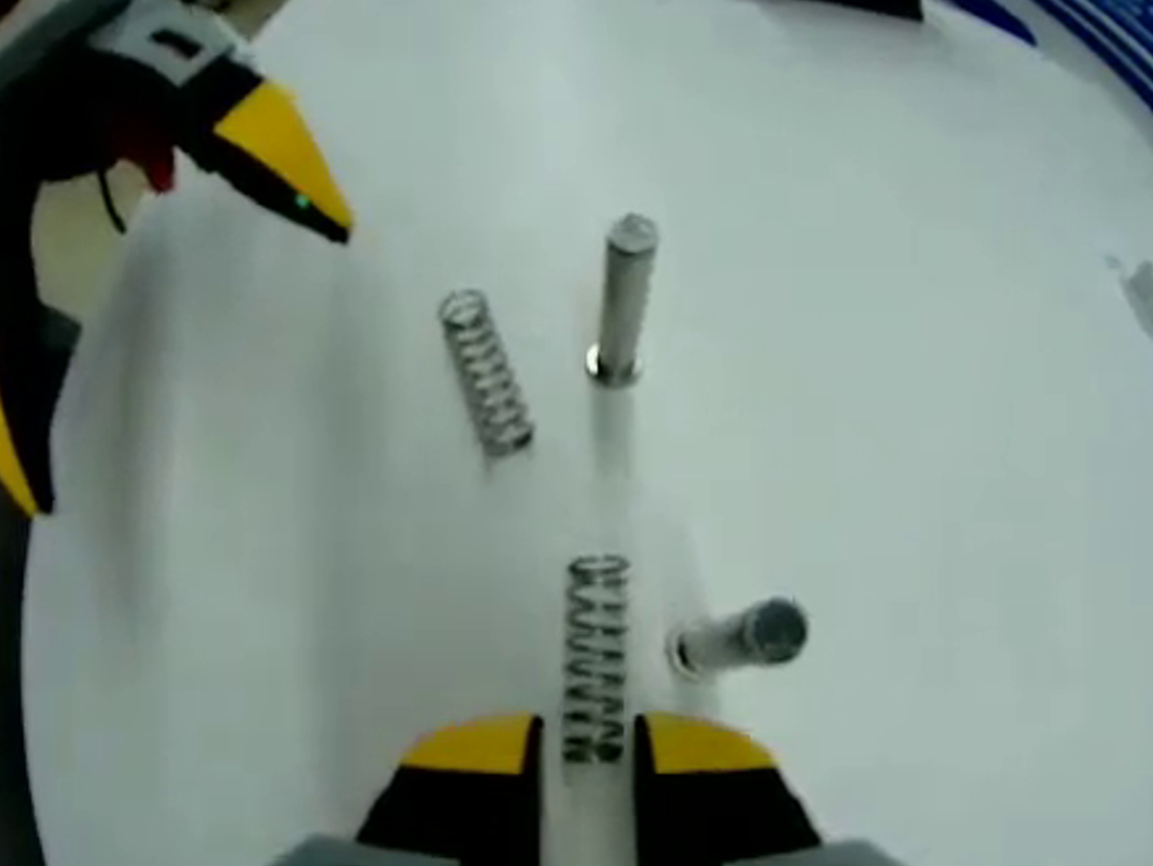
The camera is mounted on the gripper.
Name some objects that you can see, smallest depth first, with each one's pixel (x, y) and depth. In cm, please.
- metal pin: [775, 630]; 8.3 cm
- metal pin: [633, 240]; 11.4 cm
- metal spring: [596, 646]; 13.5 cm
- metal spring: [496, 406]; 15.1 cm

